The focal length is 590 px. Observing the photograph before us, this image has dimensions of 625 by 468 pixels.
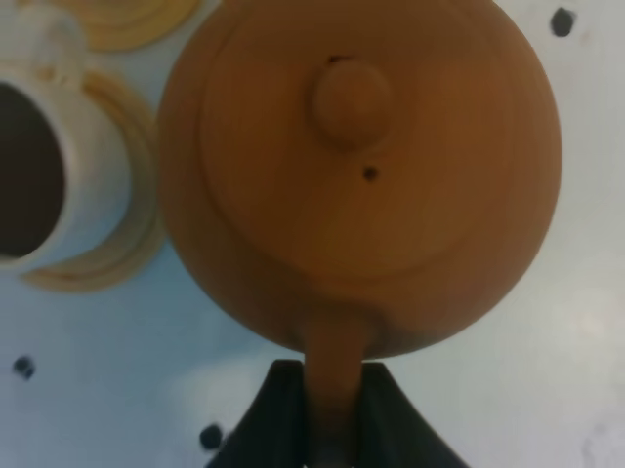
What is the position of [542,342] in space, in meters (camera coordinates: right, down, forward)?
(0.078, 0.038, 0.201)

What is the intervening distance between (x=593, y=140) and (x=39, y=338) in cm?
20.8

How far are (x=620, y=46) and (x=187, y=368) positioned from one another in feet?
0.604

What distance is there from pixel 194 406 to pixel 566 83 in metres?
0.171

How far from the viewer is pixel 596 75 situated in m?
0.198

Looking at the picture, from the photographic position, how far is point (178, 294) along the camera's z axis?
214 mm

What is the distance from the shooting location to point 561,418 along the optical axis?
0.663 ft

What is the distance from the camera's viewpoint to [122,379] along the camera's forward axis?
0.723 ft

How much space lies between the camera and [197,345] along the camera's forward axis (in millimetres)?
214

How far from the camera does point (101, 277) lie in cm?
21.7

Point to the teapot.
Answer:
(361, 166)

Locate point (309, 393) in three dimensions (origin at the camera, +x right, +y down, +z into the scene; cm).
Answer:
(0.0, 2.7, 9.6)

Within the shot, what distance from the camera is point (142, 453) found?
221 mm

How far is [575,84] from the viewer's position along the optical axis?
0.199m

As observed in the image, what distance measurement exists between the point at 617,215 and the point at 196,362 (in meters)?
0.153
